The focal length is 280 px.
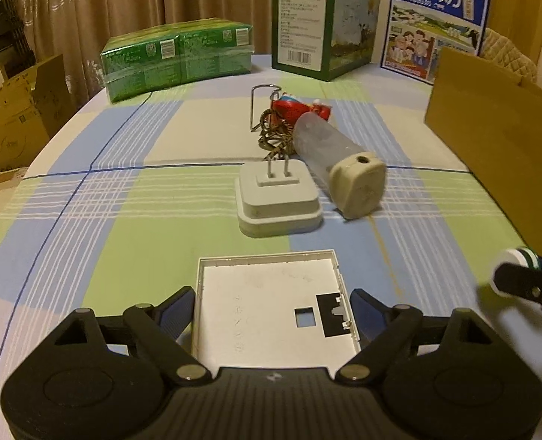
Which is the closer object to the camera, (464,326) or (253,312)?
(464,326)

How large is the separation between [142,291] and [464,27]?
70.6 centimetres

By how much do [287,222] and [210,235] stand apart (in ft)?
0.190

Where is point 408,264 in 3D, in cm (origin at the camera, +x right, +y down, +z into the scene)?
(10.3, 3.3, 18.9)

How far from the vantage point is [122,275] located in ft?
0.582

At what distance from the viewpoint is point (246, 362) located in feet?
0.430

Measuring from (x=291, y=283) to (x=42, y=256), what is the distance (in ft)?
0.702

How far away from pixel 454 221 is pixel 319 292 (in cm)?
16.2

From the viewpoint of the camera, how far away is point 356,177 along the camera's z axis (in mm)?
189

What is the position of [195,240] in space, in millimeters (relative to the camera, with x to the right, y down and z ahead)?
(-56, 15, 202)

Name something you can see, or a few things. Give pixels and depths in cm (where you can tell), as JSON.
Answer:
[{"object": "wire stand", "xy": [262, 106]}, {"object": "checked tablecloth", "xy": [131, 196], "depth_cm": 23.6}, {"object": "flat white plate", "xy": [270, 304], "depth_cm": 15.4}, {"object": "beige end cap", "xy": [341, 162], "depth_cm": 19.8}]

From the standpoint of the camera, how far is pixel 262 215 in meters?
0.197

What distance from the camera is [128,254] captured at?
191mm

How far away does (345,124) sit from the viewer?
0.337 m

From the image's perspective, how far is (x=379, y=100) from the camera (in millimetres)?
407

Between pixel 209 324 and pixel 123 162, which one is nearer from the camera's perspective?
pixel 209 324

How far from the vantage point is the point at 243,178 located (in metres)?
0.211

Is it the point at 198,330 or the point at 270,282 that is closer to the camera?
the point at 198,330
